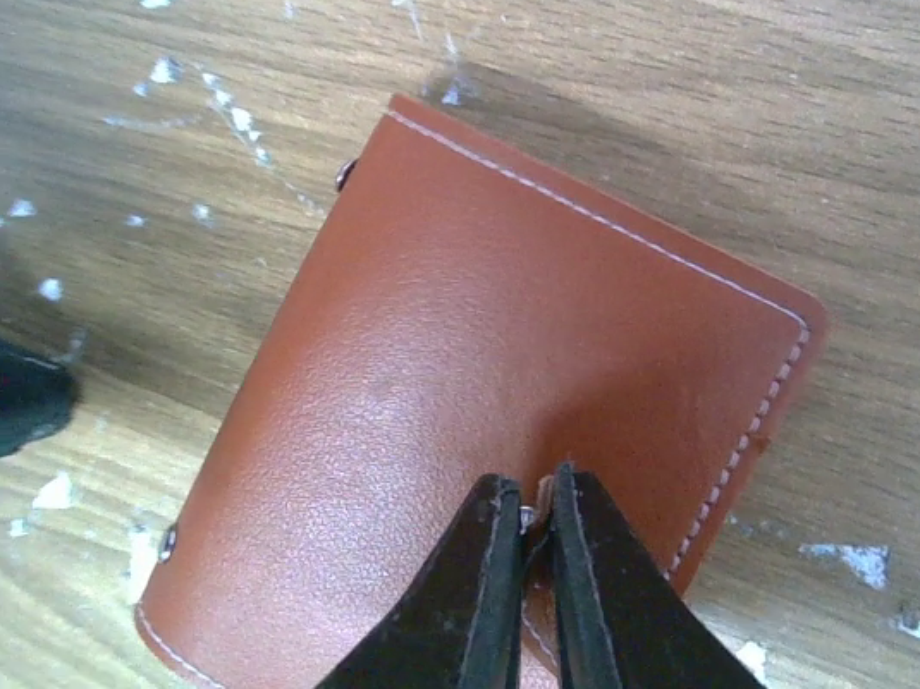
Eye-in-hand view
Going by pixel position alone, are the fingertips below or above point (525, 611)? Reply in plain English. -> In the photo, the fingertips are above point (525, 611).
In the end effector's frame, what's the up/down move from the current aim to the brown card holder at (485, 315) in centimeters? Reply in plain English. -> 2.3 cm up.
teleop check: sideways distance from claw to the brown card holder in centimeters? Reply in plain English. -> It comes to 0.8 cm left.
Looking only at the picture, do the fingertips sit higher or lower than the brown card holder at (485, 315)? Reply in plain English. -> In the picture, the fingertips appear lower than the brown card holder at (485, 315).
